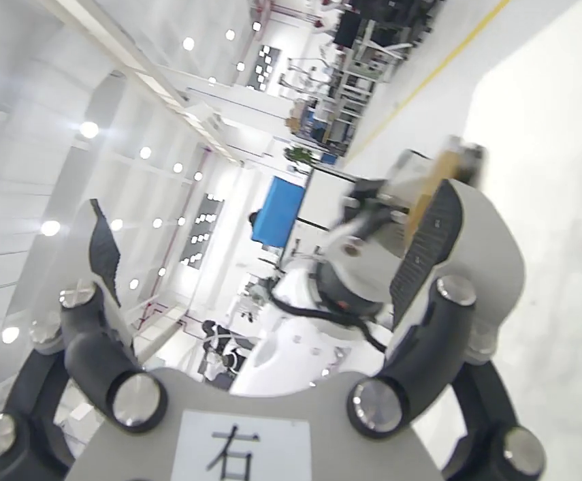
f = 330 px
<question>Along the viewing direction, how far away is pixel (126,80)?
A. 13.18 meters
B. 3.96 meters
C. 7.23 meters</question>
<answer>B.</answer>
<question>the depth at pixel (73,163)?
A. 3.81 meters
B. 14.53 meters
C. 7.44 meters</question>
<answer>A.</answer>
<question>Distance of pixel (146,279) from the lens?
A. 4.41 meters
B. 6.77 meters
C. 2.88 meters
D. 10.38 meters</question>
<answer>B.</answer>
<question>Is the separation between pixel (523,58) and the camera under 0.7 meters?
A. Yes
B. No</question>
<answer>A.</answer>
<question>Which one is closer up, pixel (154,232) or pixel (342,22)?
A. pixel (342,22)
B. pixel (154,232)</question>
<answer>A.</answer>
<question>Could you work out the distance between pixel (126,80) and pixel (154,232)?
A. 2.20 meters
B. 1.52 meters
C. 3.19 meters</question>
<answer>C.</answer>
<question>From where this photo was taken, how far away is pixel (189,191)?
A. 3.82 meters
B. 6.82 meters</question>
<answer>B.</answer>
